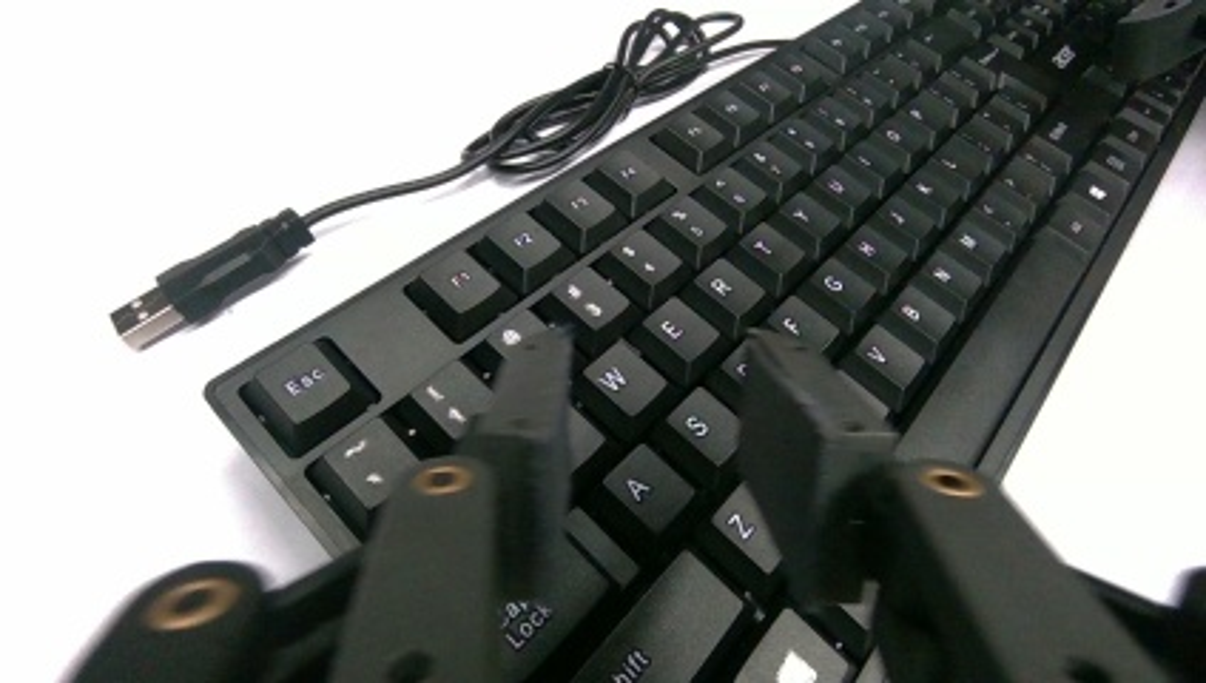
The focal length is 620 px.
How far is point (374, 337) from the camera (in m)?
0.13
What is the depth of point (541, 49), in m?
0.23
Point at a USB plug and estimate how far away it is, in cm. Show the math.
Position in the image: (206, 277)
Opposite edges: (201, 258), (225, 303)
Apparent span = sqrt((225 - 201)^2 + (303 - 258)^2) = 51 px
Actual span: about 1.2 cm
Distance = focal length * actual span / apparent span = 620 * 1.2 / 51 = 14.6 cm
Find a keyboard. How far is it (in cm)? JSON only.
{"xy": [877, 203], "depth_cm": 18.3}
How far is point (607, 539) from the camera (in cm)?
11.3
